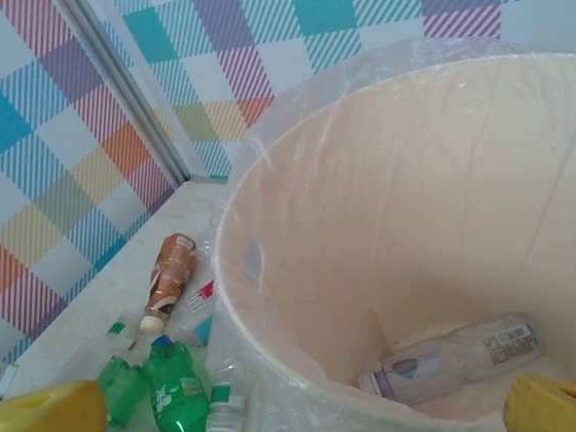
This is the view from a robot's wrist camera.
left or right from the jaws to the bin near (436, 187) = Right
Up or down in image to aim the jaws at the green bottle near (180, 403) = Down
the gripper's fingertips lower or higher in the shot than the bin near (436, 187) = Lower
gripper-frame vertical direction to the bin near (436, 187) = Down
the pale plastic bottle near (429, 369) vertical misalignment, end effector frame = Down: 222 mm
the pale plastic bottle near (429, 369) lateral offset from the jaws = Right: 133 mm
